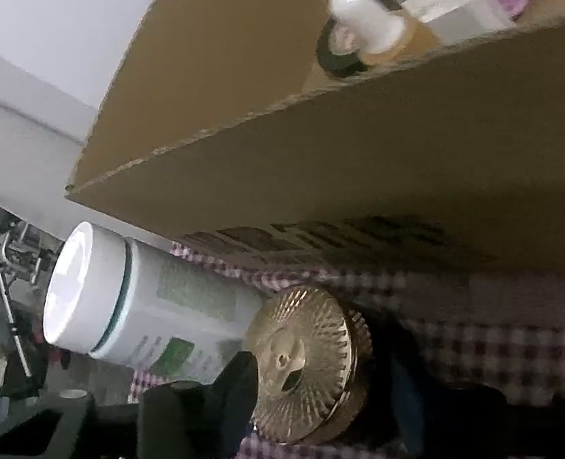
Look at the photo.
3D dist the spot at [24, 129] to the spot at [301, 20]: 78.0 centimeters
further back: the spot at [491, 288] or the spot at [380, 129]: the spot at [491, 288]
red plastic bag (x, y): not in the image
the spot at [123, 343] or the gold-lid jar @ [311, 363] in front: the gold-lid jar @ [311, 363]
